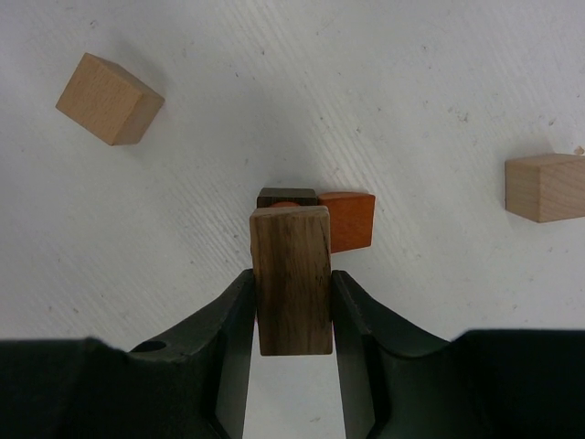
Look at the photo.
<question>So that the arms' paths don't cross, which object should the left-hand arm in the image handle, the tan cube at pixel column 104, row 98 or the orange-brown block at pixel column 350, row 208?
A: the tan cube B: the orange-brown block</question>
<answer>A: the tan cube</answer>
<question>The arm must reach the orange-brown block at pixel column 350, row 208, starting from the tan cube at pixel column 104, row 98; which direction across the image is that, left or right?
A: left B: right</question>
<answer>B: right</answer>
